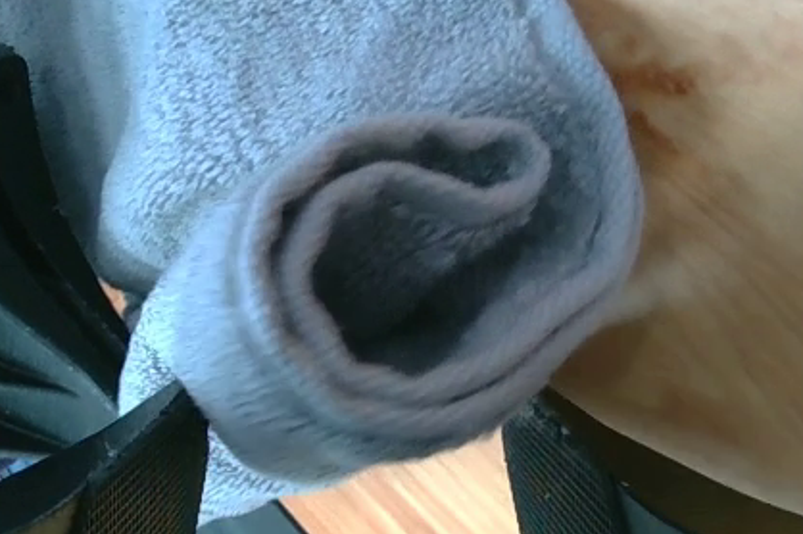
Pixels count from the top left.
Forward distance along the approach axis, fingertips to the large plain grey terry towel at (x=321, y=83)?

3.5 centimeters

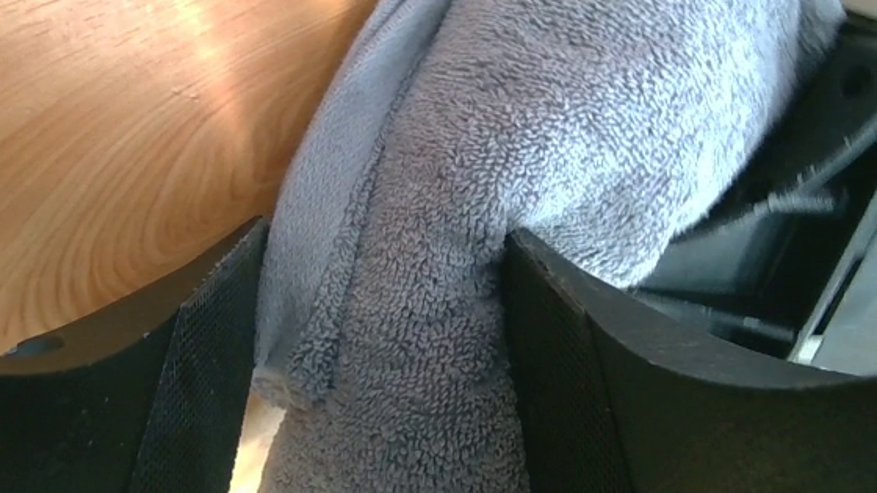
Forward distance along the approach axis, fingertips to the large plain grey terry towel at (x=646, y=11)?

3.1 centimeters

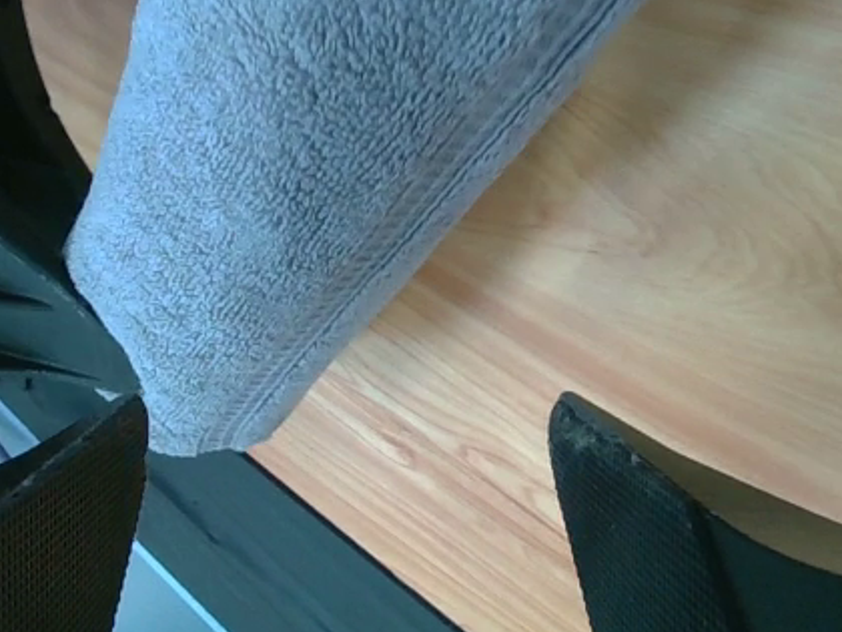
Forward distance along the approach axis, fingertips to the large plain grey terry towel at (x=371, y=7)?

3.5 centimeters

